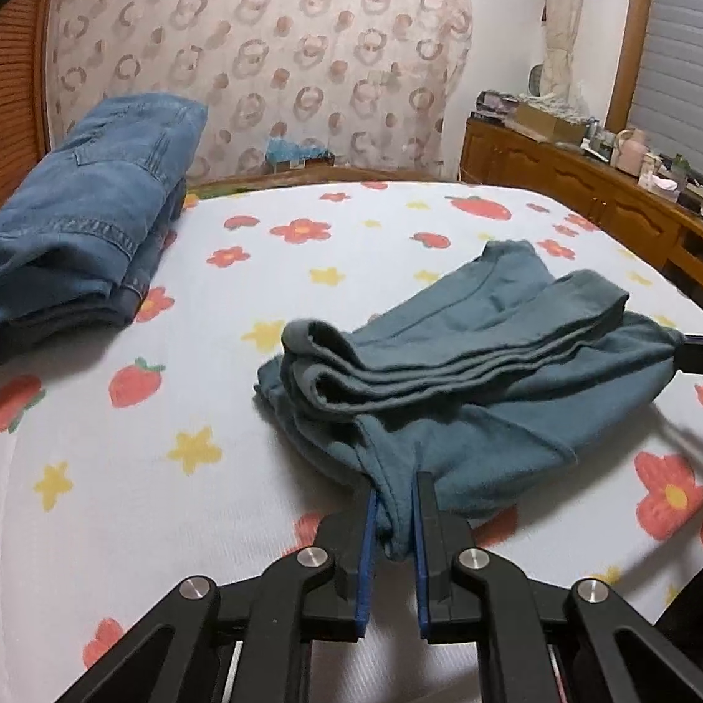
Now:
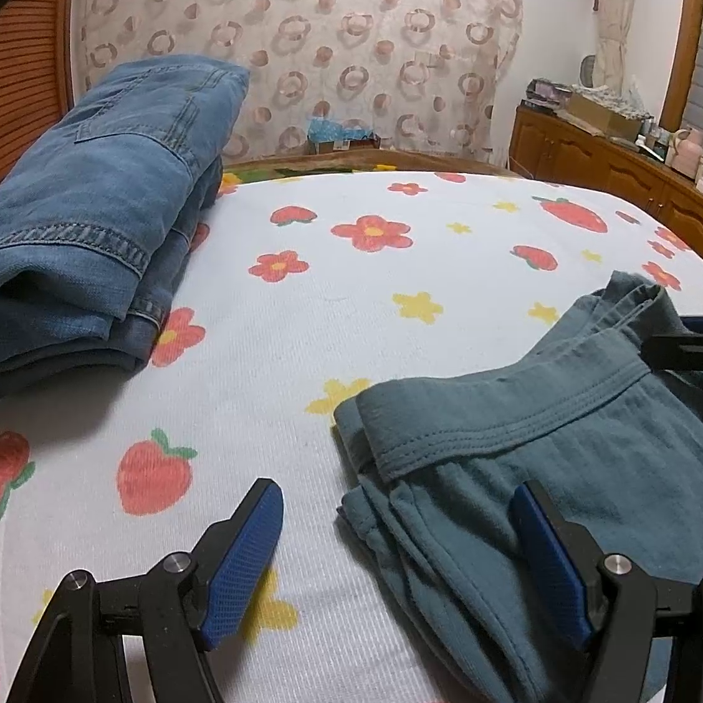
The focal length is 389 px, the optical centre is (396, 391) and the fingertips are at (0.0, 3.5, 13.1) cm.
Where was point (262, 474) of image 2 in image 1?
[209, 376]
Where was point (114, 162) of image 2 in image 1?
[111, 179]
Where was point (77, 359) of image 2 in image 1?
[83, 316]
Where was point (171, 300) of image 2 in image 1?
[149, 281]
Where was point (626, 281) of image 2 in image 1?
[499, 246]
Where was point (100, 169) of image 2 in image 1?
[102, 184]
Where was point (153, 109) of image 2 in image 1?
[135, 141]
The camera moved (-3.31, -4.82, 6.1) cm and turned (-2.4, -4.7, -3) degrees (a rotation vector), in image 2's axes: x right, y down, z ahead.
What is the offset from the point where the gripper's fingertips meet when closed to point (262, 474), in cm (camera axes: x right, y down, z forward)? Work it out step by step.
Same point in image 1: (209, 376)
Lens distortion: large, but it mostly cancels out here
Corrected for the turn = (209, 376) rotated by (2.4, 4.7, 3) degrees = (248, 352)
Parallax in y = 352 - 474 = -122 px
Pixels from centre = 352 - 391 = -39 px
Depth = (focal length × move down - pixels from centre × move ahead) / parallax = (389 × (-4.82) - (-39) × 6.1) / (-122) = (-1874.98 - (-237.9)) / (-122) = -1637.08 / (-122) = 13.4 cm
Right of the camera ≈ -4.9 cm
Down from the camera ≈ 3.0 cm
From the fingertips = (right, down, depth) - fingertips = (-4.9, 3.0, 13.4) - (0.0, 3.5, 13.1) = (-4.9, -0.5, 0.3) cm
Between the fingers? maybe
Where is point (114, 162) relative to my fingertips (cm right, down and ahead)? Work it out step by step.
Same point in image 1: (111, 179)
Lens distortion: too large to triangulate
Estimated depth ≈ 11.6 cm
Right of the camera ≈ -12.7 cm
Down from the camera ≈ -10.3 cm
From the fingertips = (right, down, depth) - fingertips = (-12.7, -10.3, 11.6) - (0.0, 3.5, 13.1) = (-12.7, -13.8, -1.5) cm
Between the fingers? no
